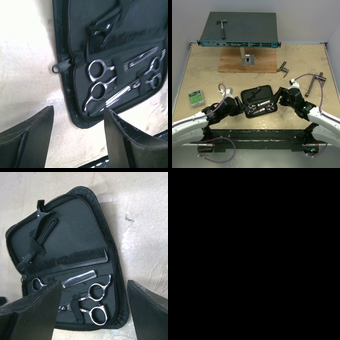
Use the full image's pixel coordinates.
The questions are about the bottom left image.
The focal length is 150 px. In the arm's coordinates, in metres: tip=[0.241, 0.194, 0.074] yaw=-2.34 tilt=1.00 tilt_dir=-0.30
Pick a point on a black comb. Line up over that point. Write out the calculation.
Black comb: pixel (77, 259)
Going straight down, the gripper lands at: (118, 280)
Offset right in the picture: about -0.063 m
Offset up in the picture: about 0.026 m
Picture right, in the arm's axes = (cos(yaw), sin(yaw)) = (cos(-2.34), sin(-2.34)) = (-0.696, -0.718)
Picture up, in the arm's axes = (-sin(yaw), cos(yaw)) = (0.718, -0.696)
Move = offset right * picture right + offset up * picture up = -0.063 * (-0.696, -0.718) + 0.026 * (0.718, -0.696) = (0.063, 0.027) m
Goal = tip + move = (0.241, 0.194) + (0.063, 0.027) = (0.304, 0.221) m
Length of the move = sqrt(0.063^2 + 0.027^2) = 0.069 m
Lined up before the move (within 0.02 m)? 0.069 >= 0.02, so no
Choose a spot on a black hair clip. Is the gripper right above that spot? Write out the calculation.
Black hair clip: pixel (44, 235)
Going straight down, the gripper lands at: (118, 280)
Offset right in the picture: about -0.121 m
Offset up in the picture: about 0.066 m
Picture right, in the arm's axes = (cos(yaw), sin(yaw)) = (cos(-2.34), sin(-2.34)) = (-0.696, -0.718)
Picture up, in the arm's axes = (-sin(yaw), cos(yaw)) = (0.718, -0.696)
Move = offset right * picture right + offset up * picture up = -0.121 * (-0.696, -0.718) + 0.066 * (0.718, -0.696) = (0.132, 0.041) m
Goal = tip + move = (0.241, 0.194) + (0.132, 0.041) = (0.373, 0.235) m
Length of the move = sqrt(0.132^2 + 0.041^2) = 0.138 m
Lined up (within 0.02 m)? 0.138 >= 0.02, so no
